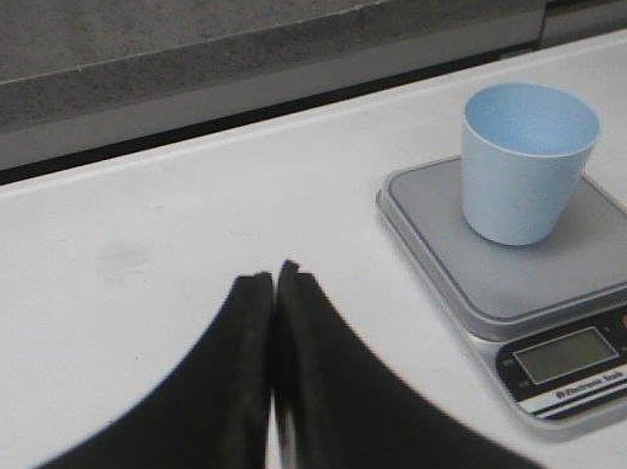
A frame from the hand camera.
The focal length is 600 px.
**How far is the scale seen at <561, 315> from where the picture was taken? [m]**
About 0.360 metres

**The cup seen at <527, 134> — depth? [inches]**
About 15.5 inches

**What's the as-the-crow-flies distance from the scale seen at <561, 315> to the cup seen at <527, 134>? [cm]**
About 11.5 centimetres

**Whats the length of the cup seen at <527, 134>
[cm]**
About 10.0 centimetres

